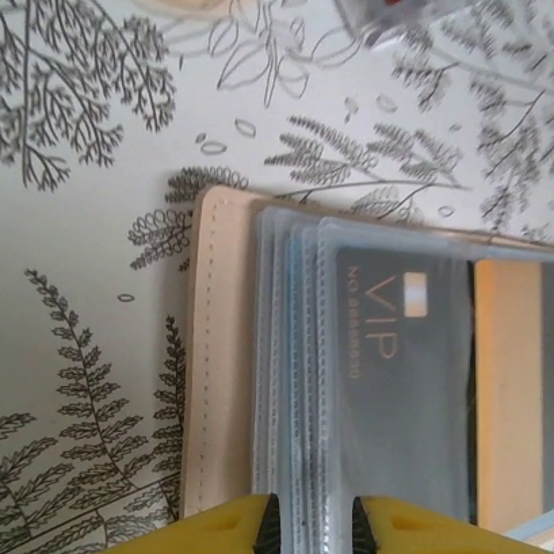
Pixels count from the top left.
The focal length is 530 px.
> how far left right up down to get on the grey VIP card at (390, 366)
1.8 cm to the right, 0.7 cm up
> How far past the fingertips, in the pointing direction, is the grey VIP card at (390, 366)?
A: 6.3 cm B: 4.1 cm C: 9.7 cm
B
